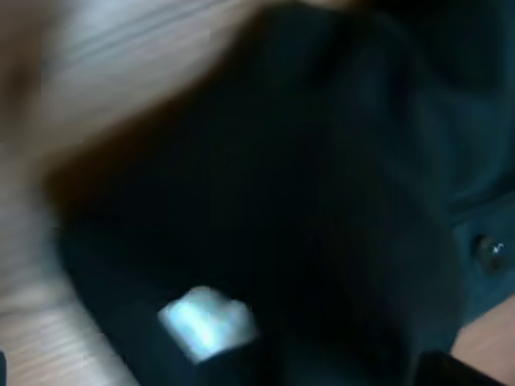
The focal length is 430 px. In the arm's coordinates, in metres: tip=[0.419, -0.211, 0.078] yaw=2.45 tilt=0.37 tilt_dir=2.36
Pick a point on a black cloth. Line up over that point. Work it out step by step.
Black cloth: at (363, 184)
Where the gripper would land: (136, 213)
Gap right in the picture ≈ 0.076 m
Gap up in the picture ≈ 0.013 m
Picture right, in the arm's axes = (cos(yaw), sin(yaw)) = (cos(2.45), sin(2.45)) = (-0.770, 0.638)
Picture up, in the arm's axes = (-sin(yaw), cos(yaw)) = (-0.638, -0.770)
Move = gap right × picture right + gap up × picture up = 0.076 × (-0.770, 0.638) + 0.013 × (-0.638, -0.770) = (-0.067, 0.038) m
Target = tip + move = (0.419, -0.211) + (-0.067, 0.038) = (0.352, -0.173) m
Length of the move = √((-0.067)² + 0.038²) = 0.077 m
Lined up before the move (within 0.02 m)? 0.077 ≥ 0.02, so no
